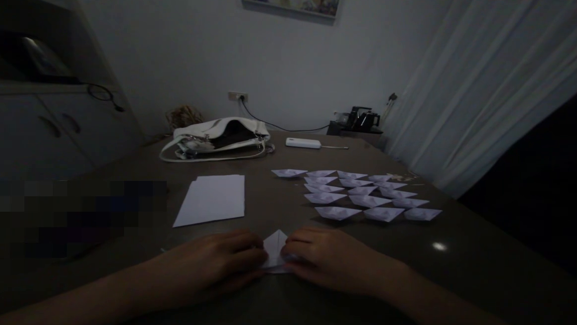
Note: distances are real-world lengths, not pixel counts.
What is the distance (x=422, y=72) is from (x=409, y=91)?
0.555ft

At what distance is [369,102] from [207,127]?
4.601 feet

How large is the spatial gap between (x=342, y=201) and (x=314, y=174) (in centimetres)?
12.1

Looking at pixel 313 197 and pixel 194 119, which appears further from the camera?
pixel 194 119

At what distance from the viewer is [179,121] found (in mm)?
1255

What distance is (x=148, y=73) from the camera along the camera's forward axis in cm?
108.5

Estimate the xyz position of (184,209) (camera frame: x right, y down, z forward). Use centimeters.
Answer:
(-18.4, 11.0, 29.8)

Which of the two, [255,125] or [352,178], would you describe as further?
[255,125]

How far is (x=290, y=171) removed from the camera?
428 millimetres

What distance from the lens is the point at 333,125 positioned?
4.750 feet

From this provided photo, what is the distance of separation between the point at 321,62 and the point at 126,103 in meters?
1.380

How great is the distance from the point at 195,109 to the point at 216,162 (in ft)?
3.211

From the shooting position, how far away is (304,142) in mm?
663

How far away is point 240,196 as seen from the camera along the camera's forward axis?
34.2 centimetres

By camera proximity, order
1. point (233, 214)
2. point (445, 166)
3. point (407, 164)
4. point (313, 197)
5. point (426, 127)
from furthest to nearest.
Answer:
point (407, 164), point (426, 127), point (445, 166), point (313, 197), point (233, 214)

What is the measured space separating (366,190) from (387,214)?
9.0cm

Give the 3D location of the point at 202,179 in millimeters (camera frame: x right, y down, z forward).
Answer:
(-203, 53, 393)

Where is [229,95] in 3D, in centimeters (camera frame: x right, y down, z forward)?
(-46.7, -71.4, 130.1)

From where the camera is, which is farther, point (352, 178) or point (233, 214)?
point (352, 178)

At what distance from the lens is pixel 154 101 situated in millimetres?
1176

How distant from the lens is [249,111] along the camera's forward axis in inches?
55.30

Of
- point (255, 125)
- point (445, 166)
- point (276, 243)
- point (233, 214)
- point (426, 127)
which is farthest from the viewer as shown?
point (426, 127)

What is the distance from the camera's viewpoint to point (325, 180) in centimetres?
40.5
